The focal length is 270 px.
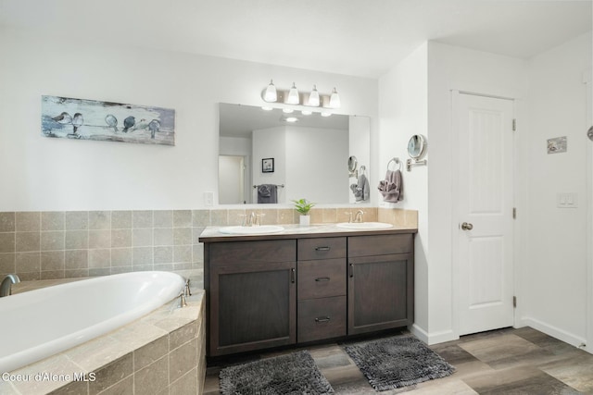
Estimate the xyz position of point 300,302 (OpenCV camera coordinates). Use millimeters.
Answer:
(31, 767, 1984)

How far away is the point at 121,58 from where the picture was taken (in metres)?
2.18

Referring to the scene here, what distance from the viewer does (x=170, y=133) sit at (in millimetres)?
2252

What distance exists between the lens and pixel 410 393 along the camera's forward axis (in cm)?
158

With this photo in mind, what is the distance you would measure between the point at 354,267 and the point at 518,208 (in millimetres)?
1615

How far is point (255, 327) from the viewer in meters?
1.89

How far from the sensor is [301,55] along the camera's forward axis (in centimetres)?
233

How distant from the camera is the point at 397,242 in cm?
221

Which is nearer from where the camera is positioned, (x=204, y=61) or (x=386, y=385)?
(x=386, y=385)

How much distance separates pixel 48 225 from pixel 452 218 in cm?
312

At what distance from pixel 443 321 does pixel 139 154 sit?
2.81 metres

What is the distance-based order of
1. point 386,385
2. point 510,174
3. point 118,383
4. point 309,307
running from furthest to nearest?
point 510,174 > point 309,307 > point 386,385 > point 118,383

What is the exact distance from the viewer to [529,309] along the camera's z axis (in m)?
2.42

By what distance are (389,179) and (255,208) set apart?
1.25m

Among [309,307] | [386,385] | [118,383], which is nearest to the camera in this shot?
[118,383]

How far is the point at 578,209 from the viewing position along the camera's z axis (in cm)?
208

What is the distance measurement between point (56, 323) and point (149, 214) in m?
0.88

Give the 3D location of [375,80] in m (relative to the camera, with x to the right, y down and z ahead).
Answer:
(0.82, -1.21, 2.82)

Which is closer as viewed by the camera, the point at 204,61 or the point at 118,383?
the point at 118,383

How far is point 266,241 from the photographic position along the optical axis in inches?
75.4

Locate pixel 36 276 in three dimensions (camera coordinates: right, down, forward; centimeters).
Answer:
(-191, 58, 199)

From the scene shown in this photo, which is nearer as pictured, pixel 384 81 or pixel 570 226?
pixel 570 226

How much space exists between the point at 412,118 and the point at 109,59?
2517 mm
